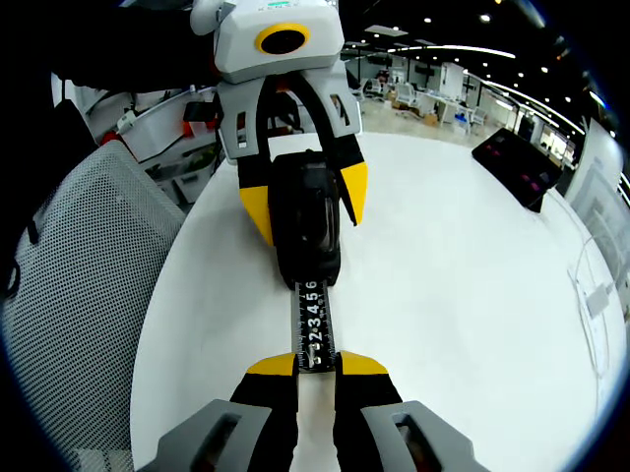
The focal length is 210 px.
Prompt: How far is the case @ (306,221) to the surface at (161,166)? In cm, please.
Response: Approximately 181.9 cm

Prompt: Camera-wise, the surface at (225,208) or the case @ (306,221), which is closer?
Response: The case @ (306,221)

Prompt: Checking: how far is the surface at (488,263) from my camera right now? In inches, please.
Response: Approximately 6.4 in

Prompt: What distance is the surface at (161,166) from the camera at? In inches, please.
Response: Approximately 49.3 in

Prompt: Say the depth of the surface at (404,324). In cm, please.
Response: Approximately 13.6 cm

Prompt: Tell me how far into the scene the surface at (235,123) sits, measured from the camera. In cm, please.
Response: Approximately 12.1 cm

